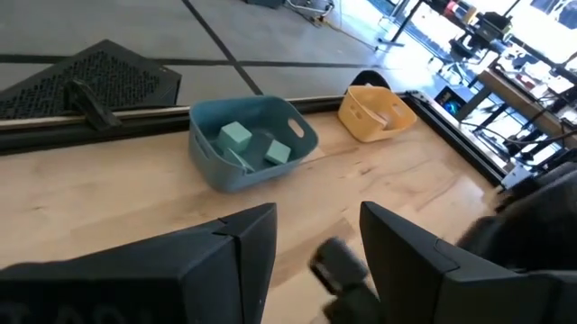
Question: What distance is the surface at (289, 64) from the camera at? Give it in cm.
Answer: 260.4

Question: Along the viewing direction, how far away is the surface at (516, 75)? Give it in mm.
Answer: 1883

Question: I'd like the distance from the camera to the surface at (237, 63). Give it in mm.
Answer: 2236

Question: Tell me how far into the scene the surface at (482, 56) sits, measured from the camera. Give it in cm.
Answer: 363.8

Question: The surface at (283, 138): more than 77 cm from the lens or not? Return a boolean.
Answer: False

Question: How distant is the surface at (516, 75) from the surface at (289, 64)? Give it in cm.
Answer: 167.4

